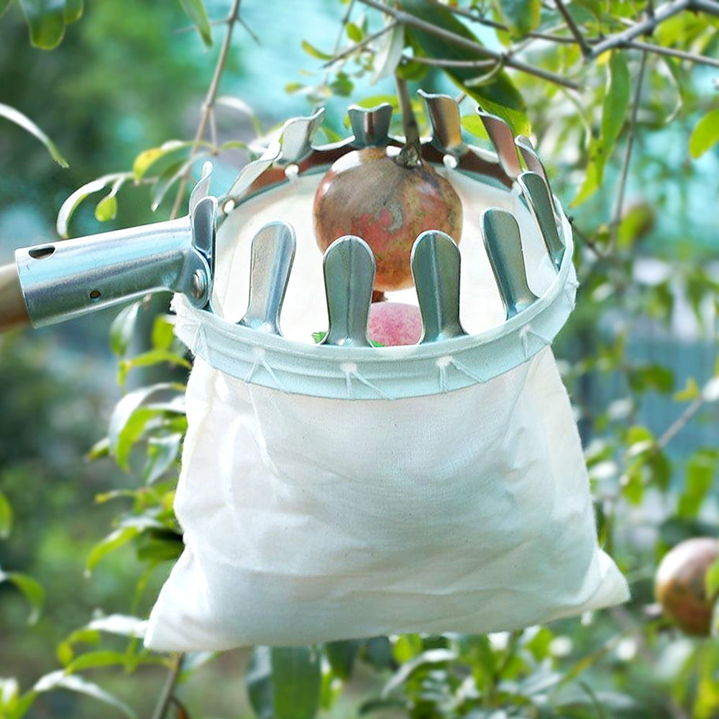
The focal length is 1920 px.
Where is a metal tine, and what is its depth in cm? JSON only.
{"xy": [269, 277], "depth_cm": 72.4}
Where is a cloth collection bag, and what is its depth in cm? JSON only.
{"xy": [374, 502], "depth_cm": 75.5}
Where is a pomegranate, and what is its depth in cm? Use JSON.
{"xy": [385, 208], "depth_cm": 82.6}
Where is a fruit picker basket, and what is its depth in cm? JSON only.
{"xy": [354, 413], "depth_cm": 74.3}
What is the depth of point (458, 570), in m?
0.801
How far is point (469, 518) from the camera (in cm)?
77.0
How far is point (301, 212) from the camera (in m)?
0.893
